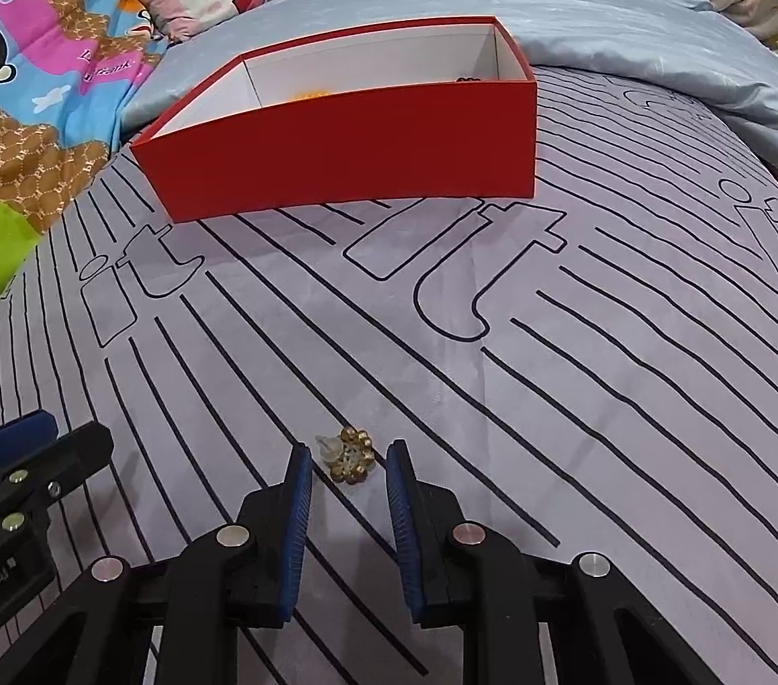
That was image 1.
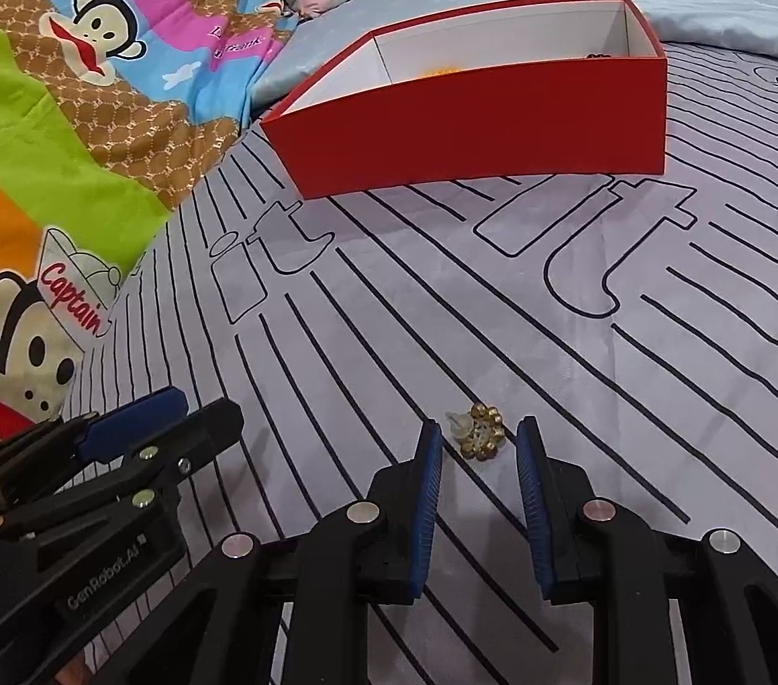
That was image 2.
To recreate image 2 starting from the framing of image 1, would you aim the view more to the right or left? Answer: left
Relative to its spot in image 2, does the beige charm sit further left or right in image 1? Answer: left
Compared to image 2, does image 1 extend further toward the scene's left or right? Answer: right
